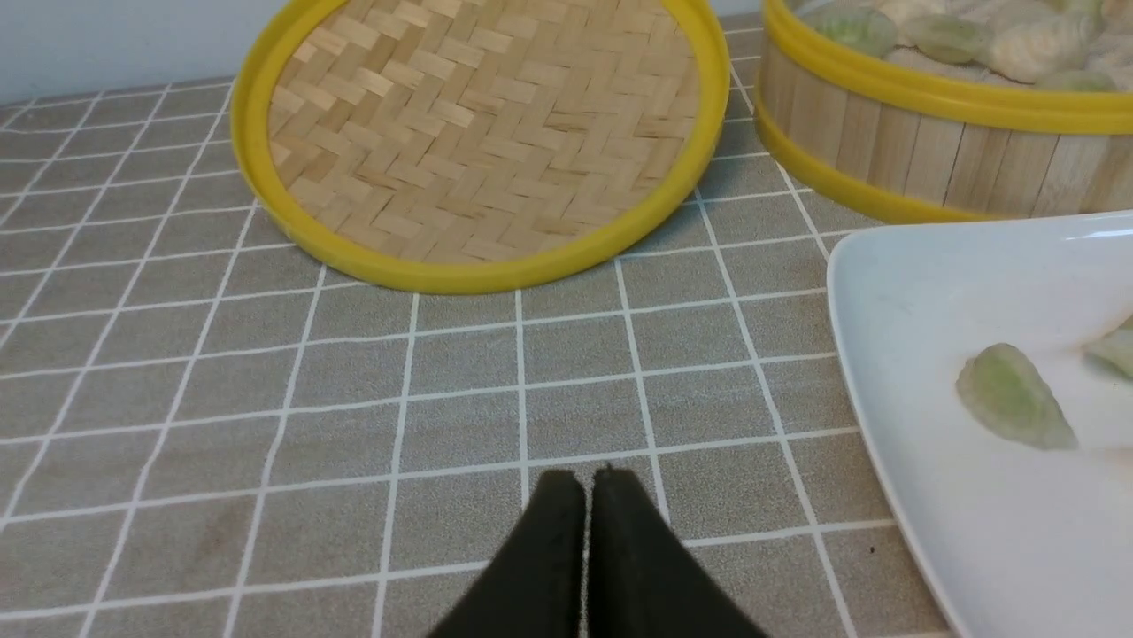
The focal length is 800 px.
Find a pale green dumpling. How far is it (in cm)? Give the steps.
Pixel: (1005, 392)
Edge pixels: (978, 355), (1044, 450)
Span in the image = √((1044 - 978)² + (450 - 355)²) = 116 px
True span ≈ 3.9 cm
Depth = focal length · true span / span in the image = 800 · 3.9 / 116 = 26.9 cm
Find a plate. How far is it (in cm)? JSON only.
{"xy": [1013, 512], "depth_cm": 25.8}
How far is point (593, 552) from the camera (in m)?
0.101
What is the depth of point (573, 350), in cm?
33.5
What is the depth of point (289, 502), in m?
0.288
